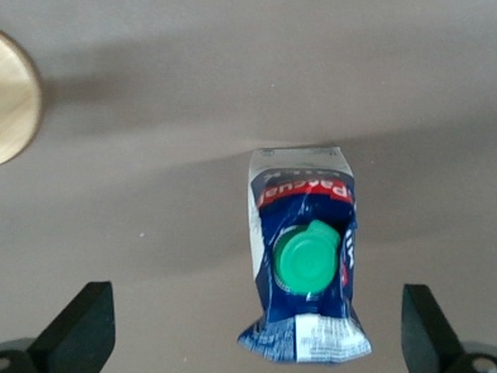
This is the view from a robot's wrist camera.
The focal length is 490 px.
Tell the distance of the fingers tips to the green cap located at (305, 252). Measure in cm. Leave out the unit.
7.3
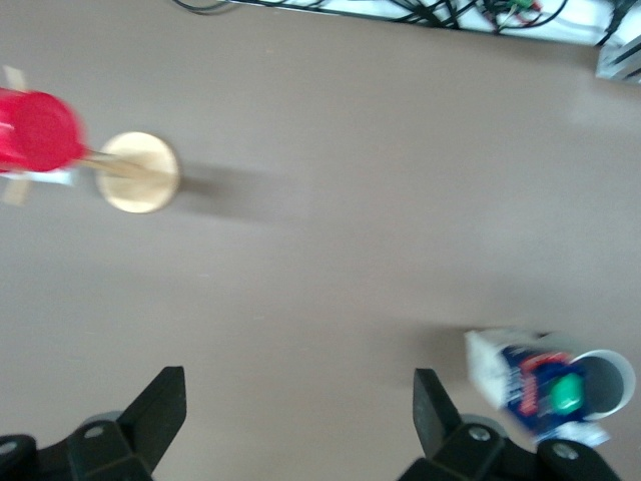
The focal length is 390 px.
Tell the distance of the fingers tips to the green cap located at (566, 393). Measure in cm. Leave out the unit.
35.3
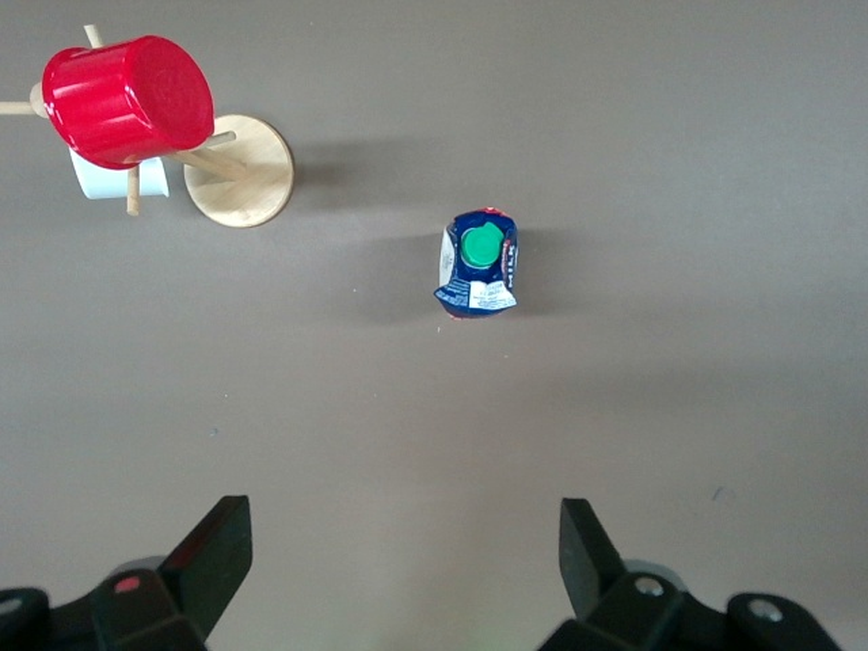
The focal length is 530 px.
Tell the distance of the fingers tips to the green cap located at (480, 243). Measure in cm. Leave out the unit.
28.5
